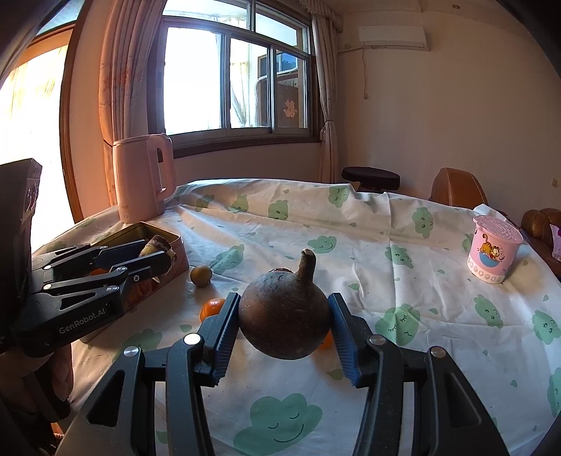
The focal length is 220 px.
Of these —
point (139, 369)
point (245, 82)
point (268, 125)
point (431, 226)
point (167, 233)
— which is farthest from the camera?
point (268, 125)

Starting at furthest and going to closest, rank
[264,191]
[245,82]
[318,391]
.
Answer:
[245,82]
[264,191]
[318,391]

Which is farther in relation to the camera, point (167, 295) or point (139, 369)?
point (167, 295)

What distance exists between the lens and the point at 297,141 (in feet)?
6.364

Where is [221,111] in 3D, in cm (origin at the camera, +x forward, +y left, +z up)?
(133.7, 45.2, 96.4)

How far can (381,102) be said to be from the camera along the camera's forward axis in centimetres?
184.8

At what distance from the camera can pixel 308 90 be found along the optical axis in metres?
1.900

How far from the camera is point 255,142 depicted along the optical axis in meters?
1.569

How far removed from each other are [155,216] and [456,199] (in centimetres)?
136.1

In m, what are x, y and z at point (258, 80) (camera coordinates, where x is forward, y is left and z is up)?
(1.504, 0.212, 1.423)

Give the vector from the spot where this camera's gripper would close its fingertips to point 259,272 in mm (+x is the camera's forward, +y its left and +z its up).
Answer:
(149, 31, -3)

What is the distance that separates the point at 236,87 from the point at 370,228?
1.658 metres

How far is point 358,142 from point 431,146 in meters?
0.870

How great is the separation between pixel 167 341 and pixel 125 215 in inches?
16.62

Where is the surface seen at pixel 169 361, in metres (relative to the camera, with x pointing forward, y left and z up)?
(0.059, 0.039, -0.041)

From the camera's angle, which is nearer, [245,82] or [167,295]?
[167,295]

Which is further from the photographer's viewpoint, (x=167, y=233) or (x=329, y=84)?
(x=329, y=84)

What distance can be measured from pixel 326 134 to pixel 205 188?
2.027m

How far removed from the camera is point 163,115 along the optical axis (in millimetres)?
985

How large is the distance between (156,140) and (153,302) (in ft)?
1.271

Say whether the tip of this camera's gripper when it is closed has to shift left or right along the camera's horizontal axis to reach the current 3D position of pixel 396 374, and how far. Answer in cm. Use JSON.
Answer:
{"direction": "right", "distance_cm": 3.6}

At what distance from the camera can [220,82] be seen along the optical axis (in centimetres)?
123.5

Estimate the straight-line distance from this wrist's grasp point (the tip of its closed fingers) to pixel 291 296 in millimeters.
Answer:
35

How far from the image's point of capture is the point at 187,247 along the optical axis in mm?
338

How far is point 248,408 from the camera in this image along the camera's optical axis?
12.4cm

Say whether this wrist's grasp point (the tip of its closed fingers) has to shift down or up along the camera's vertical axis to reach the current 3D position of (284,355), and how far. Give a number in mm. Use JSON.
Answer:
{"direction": "down", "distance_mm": 18}

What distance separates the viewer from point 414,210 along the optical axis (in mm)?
353
